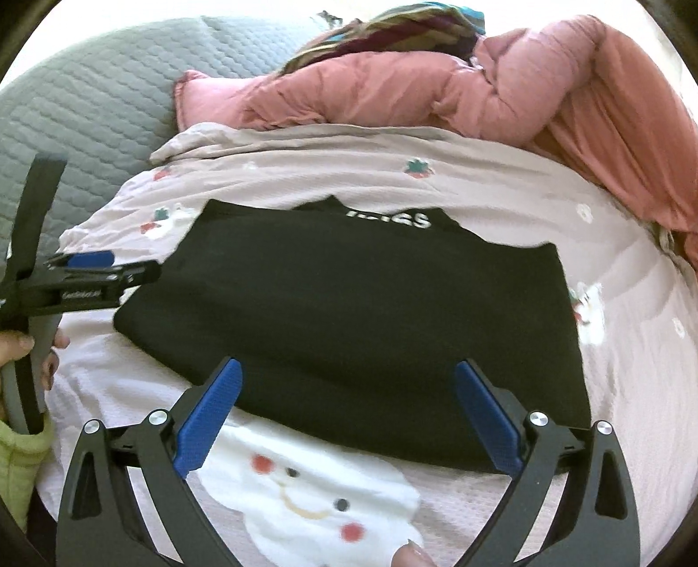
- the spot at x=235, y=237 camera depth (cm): 27.0
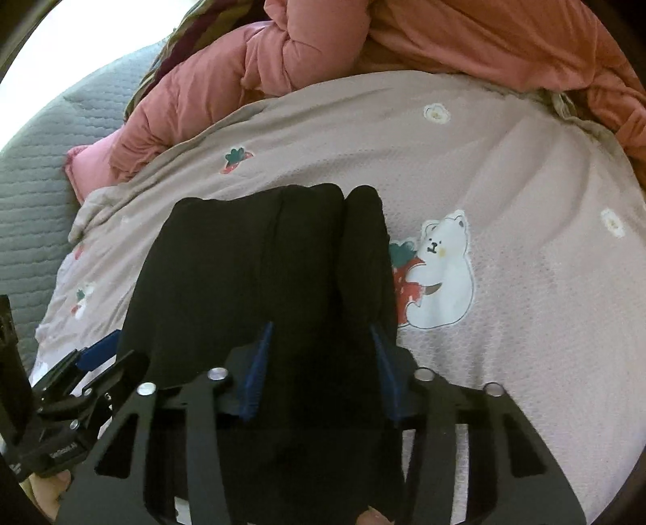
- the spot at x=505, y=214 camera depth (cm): 15.1
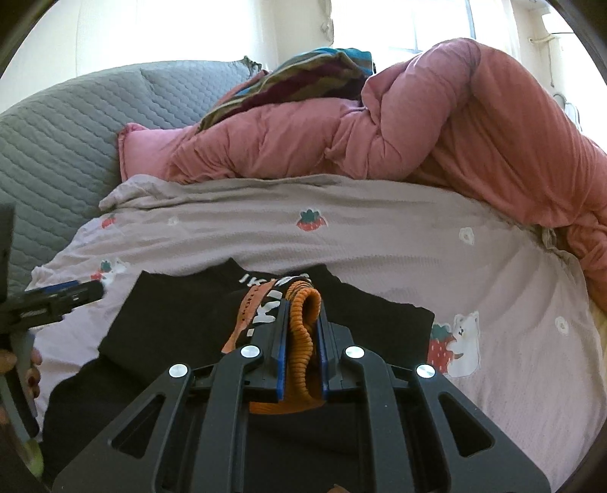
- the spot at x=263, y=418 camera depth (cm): 16.2
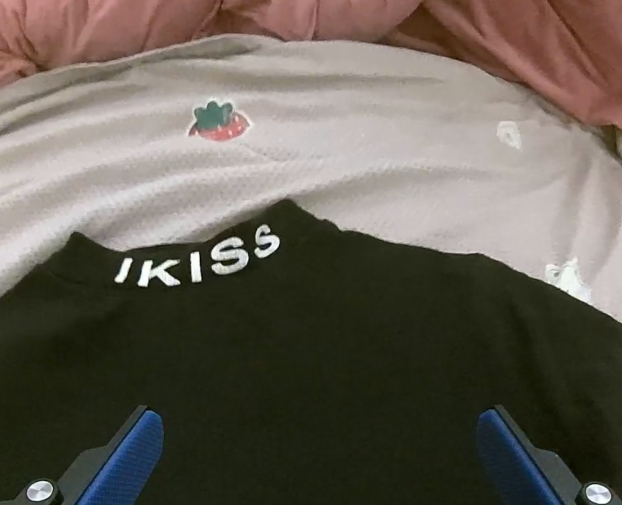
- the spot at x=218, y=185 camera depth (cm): 24.9
